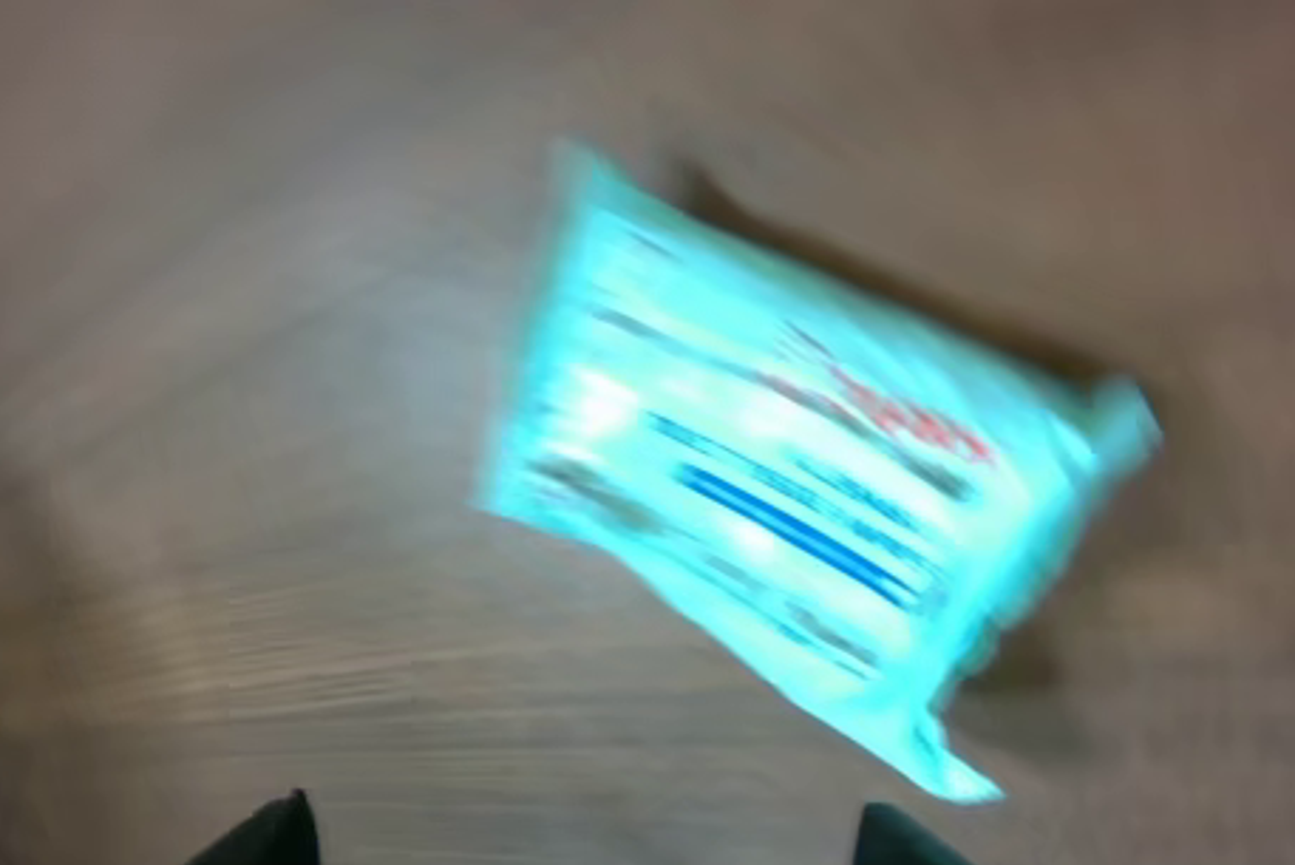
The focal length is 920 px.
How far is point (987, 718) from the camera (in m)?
0.179
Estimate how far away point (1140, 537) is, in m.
0.161
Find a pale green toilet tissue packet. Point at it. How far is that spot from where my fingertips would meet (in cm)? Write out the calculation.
Where the fingertips would meet: at (581, 846), depth ≈ 9.5 cm
Pale green toilet tissue packet: at (840, 477), depth ≈ 16.1 cm
Ahead = object depth − fingertip depth = 16.1 − 9.5 = 6.6 cm
Right of the fingertips ≈ 4.5 cm
Down from the fingertips ≈ -4.0 cm
Straight-line distance = √(ahead² + right² + down²) = √(6.6² + 4.5² + (-4.0)²) = 8.9 cm
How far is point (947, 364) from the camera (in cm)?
15.8
